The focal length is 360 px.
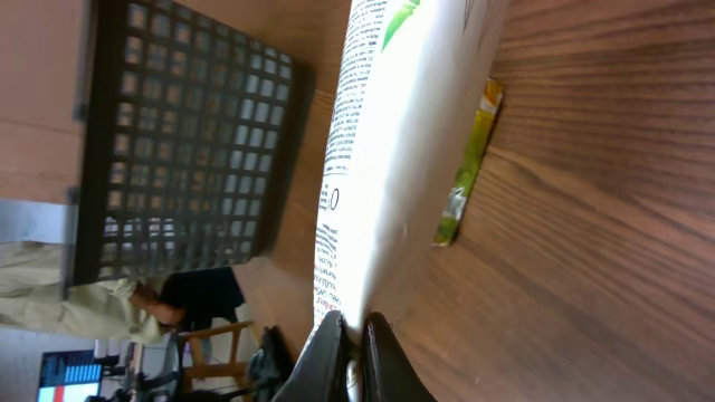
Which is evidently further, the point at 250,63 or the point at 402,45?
the point at 250,63

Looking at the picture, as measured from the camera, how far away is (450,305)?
29.2 cm

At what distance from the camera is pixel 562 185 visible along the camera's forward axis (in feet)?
0.753

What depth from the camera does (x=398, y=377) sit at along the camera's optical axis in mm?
61

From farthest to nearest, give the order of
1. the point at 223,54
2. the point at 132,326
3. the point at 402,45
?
the point at 132,326 → the point at 223,54 → the point at 402,45

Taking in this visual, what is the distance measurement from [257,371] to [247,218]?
0.225 m

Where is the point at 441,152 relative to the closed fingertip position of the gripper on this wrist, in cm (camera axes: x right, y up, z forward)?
(2.3, 4.7, 0.1)

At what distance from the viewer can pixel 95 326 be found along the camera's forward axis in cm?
135.3

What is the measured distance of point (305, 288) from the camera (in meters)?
0.503

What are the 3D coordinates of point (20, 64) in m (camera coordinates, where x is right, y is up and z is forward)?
(-0.590, 0.239, 0.636)

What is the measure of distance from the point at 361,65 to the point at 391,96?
0.019 meters

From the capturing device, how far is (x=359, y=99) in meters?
0.103

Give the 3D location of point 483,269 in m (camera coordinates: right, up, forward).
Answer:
(0.097, -0.053, 0.271)

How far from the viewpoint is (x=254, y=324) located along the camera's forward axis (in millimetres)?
650

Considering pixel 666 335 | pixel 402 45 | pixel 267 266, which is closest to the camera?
pixel 402 45

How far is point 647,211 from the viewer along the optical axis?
19.1cm

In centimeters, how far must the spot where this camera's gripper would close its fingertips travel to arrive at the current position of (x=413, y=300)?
24.4

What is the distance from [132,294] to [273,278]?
1088mm

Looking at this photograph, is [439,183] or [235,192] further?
[235,192]

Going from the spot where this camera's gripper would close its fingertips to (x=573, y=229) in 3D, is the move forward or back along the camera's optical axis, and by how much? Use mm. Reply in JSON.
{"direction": "forward", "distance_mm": 126}

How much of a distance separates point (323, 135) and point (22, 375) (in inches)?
130.15

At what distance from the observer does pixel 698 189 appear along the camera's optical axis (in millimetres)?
175

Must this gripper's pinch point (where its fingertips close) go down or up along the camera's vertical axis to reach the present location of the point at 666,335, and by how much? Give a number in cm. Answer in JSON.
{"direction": "down", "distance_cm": 3.3}

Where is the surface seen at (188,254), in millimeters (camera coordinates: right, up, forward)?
(-242, -80, 526)

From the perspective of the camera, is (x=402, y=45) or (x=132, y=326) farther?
(x=132, y=326)

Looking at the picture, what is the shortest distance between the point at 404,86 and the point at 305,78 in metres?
0.482

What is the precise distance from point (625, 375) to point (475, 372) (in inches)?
3.91
